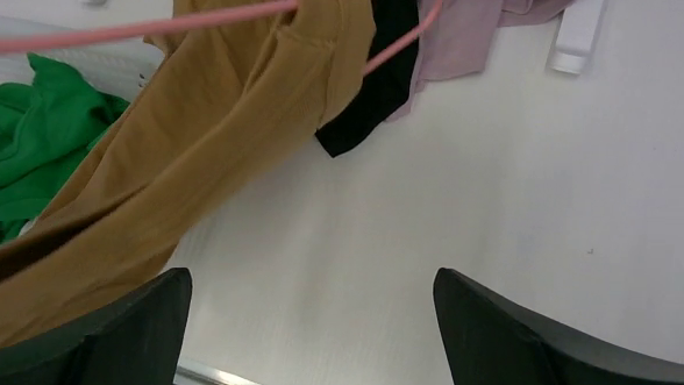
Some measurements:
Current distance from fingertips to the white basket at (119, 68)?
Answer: Around 0.342 m.
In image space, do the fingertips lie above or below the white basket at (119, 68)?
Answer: Below.
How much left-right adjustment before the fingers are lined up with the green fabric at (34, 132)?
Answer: 0.251 m left.
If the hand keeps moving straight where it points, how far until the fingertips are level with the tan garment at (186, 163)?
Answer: Around 0.074 m.
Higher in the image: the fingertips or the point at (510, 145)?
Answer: The point at (510, 145).
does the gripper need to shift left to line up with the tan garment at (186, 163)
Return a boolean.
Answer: True
